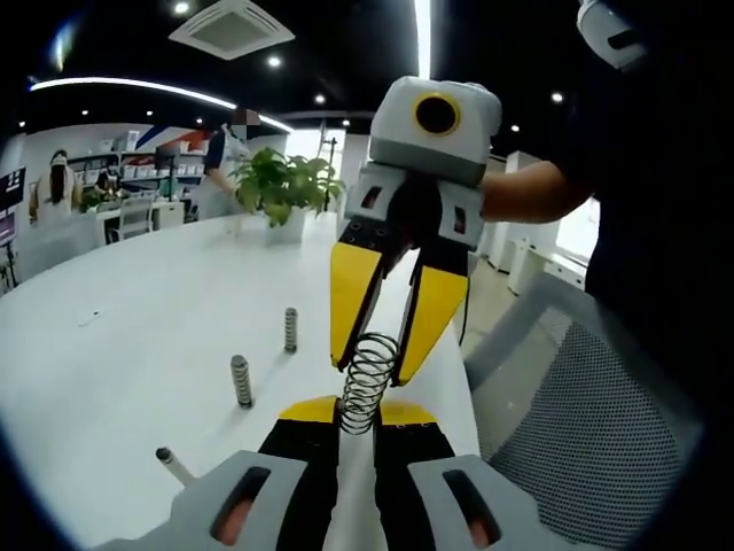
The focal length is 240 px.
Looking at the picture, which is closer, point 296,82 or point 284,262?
point 284,262

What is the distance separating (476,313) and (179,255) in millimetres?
2675

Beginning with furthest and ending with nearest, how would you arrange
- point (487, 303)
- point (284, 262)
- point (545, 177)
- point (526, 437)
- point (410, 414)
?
point (487, 303) > point (284, 262) > point (545, 177) > point (526, 437) > point (410, 414)

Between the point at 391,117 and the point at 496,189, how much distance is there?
19.4 cm

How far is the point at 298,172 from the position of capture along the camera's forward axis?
0.717m

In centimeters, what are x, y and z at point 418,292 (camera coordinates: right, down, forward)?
(2.0, 0.3, 8.8)

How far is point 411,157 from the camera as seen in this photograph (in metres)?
0.137

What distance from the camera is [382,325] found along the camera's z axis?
1.224ft

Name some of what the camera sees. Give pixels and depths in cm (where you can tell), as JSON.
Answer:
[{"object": "spring", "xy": [242, 382], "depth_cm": 17.5}, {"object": "bare pin", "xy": [173, 463]}, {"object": "counter", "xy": [127, 333]}]

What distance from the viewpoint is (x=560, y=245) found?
3382 millimetres

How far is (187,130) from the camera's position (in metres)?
3.236

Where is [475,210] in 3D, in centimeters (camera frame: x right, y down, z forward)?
(6.5, -4.3, 12.6)

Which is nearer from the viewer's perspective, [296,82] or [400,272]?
[400,272]

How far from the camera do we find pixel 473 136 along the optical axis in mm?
113

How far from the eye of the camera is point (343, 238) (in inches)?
4.06

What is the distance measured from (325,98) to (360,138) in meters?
1.354

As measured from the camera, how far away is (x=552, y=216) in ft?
0.893

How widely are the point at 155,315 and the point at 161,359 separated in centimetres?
12.3
